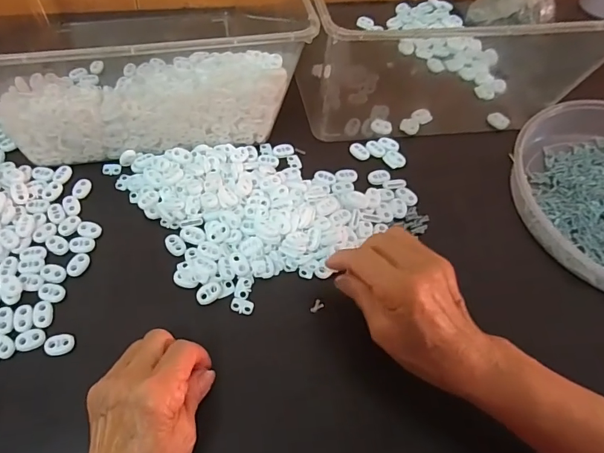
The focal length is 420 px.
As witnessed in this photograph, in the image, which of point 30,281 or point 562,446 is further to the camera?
point 30,281

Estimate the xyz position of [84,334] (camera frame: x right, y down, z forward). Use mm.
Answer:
(-176, 88, 315)

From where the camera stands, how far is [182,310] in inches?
13.39

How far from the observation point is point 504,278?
1.391 feet

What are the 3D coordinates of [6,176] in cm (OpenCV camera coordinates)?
(-29.1, -4.9, 36.8)

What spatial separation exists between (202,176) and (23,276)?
0.184m

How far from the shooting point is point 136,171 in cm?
40.3

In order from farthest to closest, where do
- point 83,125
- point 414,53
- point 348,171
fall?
point 414,53 > point 348,171 > point 83,125

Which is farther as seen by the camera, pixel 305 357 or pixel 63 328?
pixel 305 357

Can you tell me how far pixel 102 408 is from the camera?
0.239 meters

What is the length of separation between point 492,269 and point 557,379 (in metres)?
0.134

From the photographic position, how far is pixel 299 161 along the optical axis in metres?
0.451

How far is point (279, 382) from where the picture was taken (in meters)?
0.357

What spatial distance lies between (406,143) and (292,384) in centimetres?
28.4

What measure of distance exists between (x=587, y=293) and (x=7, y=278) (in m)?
0.512

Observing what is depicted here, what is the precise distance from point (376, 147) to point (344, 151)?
0.116 feet

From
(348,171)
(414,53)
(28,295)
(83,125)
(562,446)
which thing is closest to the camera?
(562,446)

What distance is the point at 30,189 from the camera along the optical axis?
1.200ft

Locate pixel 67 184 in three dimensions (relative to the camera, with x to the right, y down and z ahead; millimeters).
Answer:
(-235, -41, 384)

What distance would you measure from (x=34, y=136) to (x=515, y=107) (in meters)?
0.533

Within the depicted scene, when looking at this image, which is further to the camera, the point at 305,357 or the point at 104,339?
the point at 305,357

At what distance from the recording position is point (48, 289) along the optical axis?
1.065 ft

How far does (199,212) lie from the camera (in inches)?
15.09
